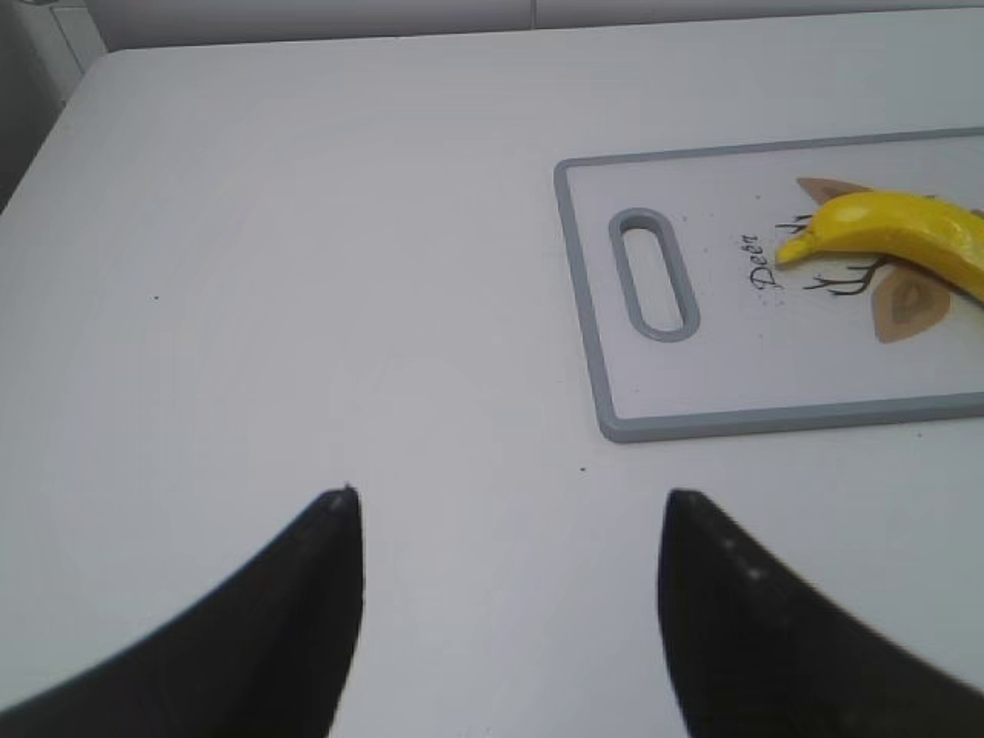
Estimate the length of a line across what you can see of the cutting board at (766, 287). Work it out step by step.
True size ~ 20.7 cm
Edges: (577, 302), (931, 275)
Size in the image = sqrt((931 - 577)**2 + (302 - 275)**2) = 355 px
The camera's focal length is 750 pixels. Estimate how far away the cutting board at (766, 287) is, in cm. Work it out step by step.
Distance = focal length * true size / size in the image = 750 * 20.7 / 355 = 43.7 cm
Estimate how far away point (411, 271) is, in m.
0.478
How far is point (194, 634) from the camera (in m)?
0.077
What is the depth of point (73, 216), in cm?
52.7
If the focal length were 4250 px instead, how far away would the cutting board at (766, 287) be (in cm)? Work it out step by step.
Distance = focal length * true size / size in the image = 4250 * 20.7 / 355 = 247.8 cm
